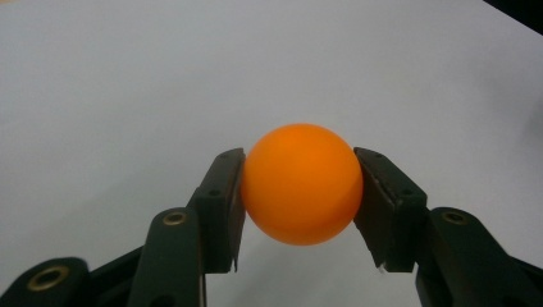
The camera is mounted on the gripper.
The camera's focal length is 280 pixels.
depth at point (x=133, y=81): 21.2 cm.
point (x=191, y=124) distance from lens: 20.3 cm.
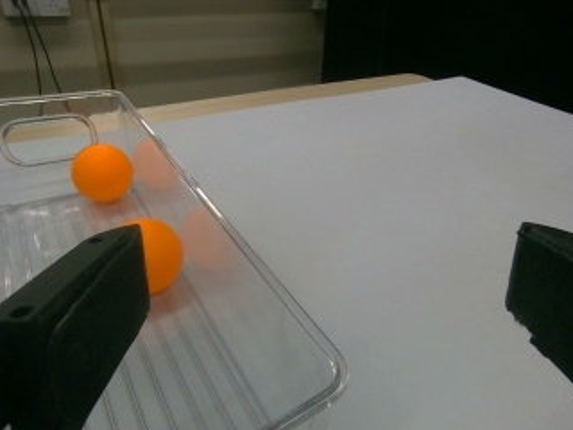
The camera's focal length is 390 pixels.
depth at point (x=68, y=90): 133.6 cm.
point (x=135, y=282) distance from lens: 8.3 cm.
